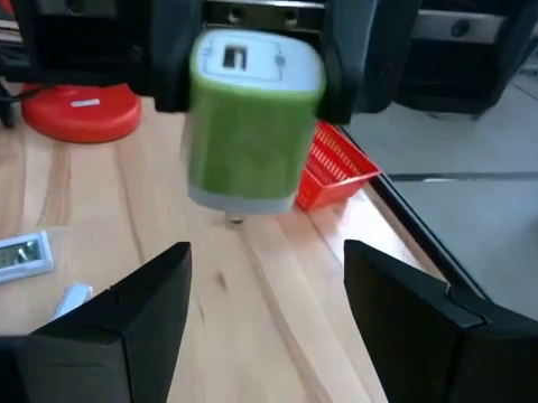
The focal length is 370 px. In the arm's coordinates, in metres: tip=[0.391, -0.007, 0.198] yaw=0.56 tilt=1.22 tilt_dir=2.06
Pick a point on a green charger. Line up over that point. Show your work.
Green charger: pixel (257, 68)
Spot straight below the gripper: (276, 260)
Error right in the picture ≈ -0.019 m
Error up in the picture ≈ 0.000 m
Picture right, in the arm's axes = (cos(yaw), sin(yaw)) = (cos(0.56), sin(0.56)) = (0.847, 0.531)
Picture up, in the arm's axes = (-sin(yaw), cos(yaw)) = (-0.531, 0.847)
Move = error right × picture right + error up × picture up = -0.019 × (0.847, 0.531) + 0.000 × (-0.531, 0.847) = (-0.016, -0.010) m
Goal = tip + move = (0.391, -0.007) + (-0.016, -0.010) = (0.375, -0.017) m
Length of the move = √((-0.016)² + (-0.010)²) = 0.019 m
Lined up before moving (within 0.02 m)? 0.019 < 0.02, so yes
